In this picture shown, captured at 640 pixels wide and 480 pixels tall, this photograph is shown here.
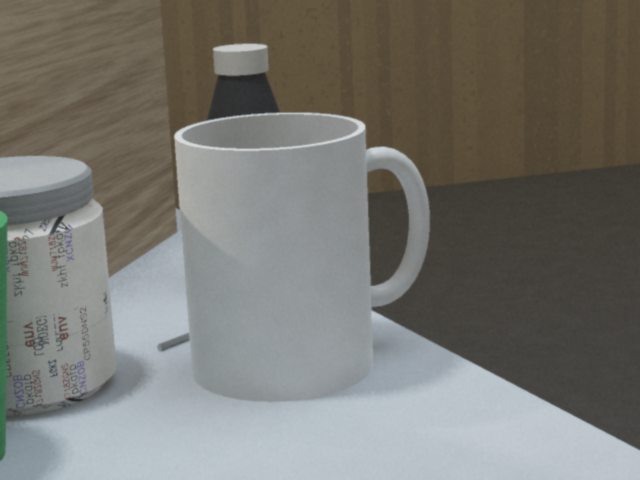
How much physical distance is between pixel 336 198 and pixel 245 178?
0.041 meters

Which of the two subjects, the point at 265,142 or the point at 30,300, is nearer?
the point at 30,300

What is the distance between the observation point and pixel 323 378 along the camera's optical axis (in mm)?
583

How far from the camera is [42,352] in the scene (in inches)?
22.34

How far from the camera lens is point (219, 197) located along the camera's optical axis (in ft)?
1.842

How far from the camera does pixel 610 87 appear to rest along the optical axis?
4.734 m

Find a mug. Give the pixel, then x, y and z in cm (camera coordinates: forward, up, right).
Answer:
(285,252), at (56.3, -0.5, -1.5)

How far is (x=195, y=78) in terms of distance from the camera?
4.316m

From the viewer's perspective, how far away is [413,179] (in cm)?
62.2

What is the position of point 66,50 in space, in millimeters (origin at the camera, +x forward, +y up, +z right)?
(712, 102, -137)

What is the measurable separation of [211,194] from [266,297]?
0.050 metres

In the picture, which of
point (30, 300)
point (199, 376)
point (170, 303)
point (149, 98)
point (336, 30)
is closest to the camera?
point (30, 300)

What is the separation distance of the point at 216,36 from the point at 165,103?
3.519 metres

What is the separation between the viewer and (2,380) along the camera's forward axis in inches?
20.69

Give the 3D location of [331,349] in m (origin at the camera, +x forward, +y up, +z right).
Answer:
(0.582, -0.048, 0.005)

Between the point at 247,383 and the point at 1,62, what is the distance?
208 millimetres

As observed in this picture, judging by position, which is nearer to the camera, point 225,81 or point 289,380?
point 289,380

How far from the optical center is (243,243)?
1.846ft
